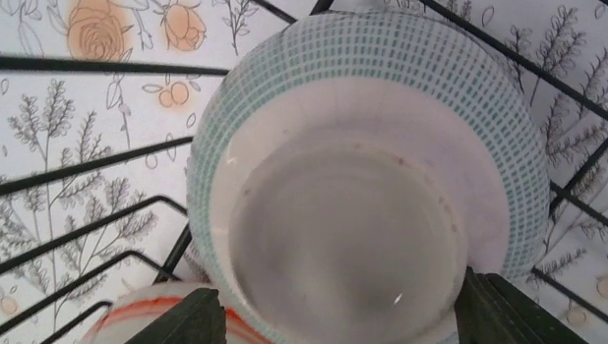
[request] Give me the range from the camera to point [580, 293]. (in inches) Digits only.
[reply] 6.2
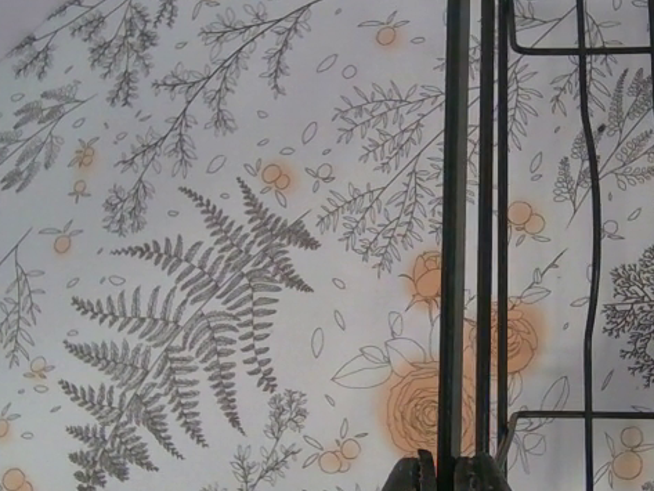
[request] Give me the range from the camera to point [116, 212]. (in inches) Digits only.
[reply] 11.6
